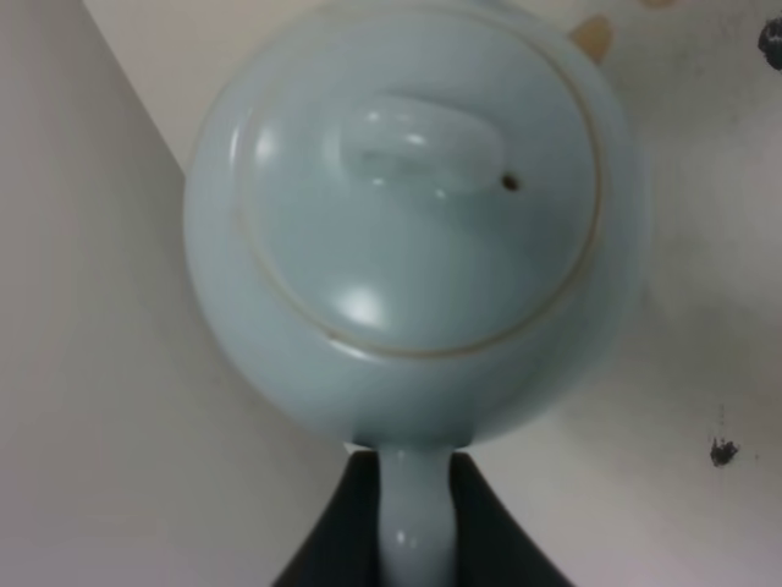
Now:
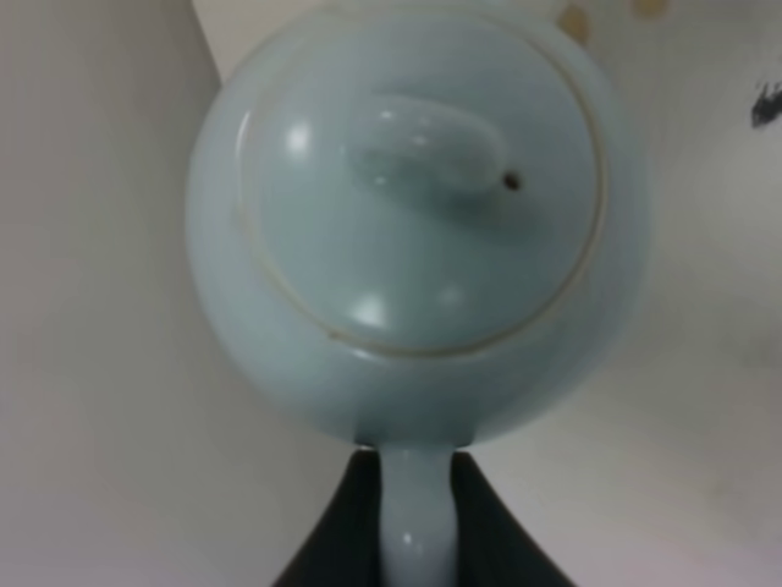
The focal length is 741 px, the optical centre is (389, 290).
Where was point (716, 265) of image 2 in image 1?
[724, 555]
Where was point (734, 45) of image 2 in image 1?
[685, 408]
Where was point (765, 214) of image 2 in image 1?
[746, 523]
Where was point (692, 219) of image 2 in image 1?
[695, 521]
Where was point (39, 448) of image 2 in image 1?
out of view
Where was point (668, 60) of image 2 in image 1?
[642, 412]
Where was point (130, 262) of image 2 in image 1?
[265, 535]
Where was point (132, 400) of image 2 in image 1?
out of view
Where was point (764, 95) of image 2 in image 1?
[717, 443]
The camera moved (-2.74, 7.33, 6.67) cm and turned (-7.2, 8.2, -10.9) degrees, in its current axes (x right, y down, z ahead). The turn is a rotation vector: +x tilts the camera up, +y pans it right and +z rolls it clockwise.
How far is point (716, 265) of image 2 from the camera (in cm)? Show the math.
In image 1: (724, 555)
Lens distortion: small
Corrected for the turn = (724, 555) rotated by (7.2, -8.2, 10.9) degrees = (552, 488)
Parallax in y = 488 - 265 = 223 px
Pixels from centre = 488 - 290 = 198 px
Depth = (focal length · move down - pixels from centre · move ahead) / parallax = (741 · 7.33 - 198 · 6.67) / 223 = (5431.53 - 1320.66) / 223 = 4110.87 / 223 = 18.4 cm
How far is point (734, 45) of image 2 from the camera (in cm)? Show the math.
In image 1: (685, 408)
Lens distortion: small
Corrected for the turn = (685, 408) rotated by (7.2, -8.2, 10.9) degrees = (548, 352)
Parallax in y = 352 - 45 = 307 px
Pixels from centre = 352 - 290 = 62 px
Depth = (focal length · move down - pixels from centre · move ahead) / parallax = (741 · 7.33 - 62 · 6.67) / 307 = (5431.53 - 413.54) / 307 = 5017.99 / 307 = 16.3 cm
